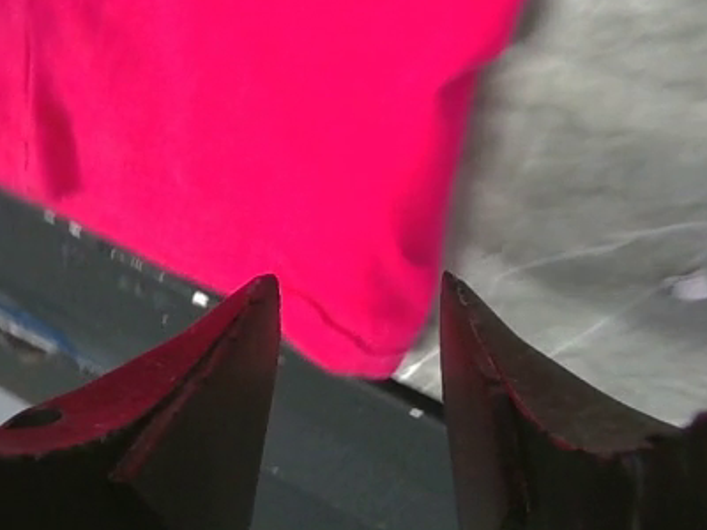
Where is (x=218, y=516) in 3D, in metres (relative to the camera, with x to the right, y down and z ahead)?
(-0.019, 0.035, 0.102)

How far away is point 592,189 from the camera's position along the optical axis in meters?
0.15

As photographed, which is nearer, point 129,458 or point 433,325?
point 129,458

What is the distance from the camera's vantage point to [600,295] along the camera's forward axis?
166mm

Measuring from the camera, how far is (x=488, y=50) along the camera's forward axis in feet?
0.46

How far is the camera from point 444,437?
0.22 metres

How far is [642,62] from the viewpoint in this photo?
13.2 centimetres

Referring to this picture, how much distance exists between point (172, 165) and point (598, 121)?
0.12 m

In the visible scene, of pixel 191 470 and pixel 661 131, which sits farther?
pixel 661 131

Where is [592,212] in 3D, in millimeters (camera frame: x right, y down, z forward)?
(54, -12, 154)

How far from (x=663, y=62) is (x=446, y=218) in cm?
6.3

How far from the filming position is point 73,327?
272mm

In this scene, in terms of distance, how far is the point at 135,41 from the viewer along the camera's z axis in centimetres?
18.0

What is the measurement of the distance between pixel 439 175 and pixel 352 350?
6.2cm

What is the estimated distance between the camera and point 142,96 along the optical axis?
19.0 cm

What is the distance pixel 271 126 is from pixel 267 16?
28 millimetres

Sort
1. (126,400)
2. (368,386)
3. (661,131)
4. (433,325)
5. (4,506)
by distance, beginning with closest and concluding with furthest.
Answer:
(4,506), (126,400), (661,131), (433,325), (368,386)

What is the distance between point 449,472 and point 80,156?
15.1cm

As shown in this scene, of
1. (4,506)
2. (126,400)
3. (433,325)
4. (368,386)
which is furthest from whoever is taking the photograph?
(368,386)

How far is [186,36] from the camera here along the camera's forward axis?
172 millimetres

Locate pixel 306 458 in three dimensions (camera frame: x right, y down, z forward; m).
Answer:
(-0.016, 0.067, 0.250)
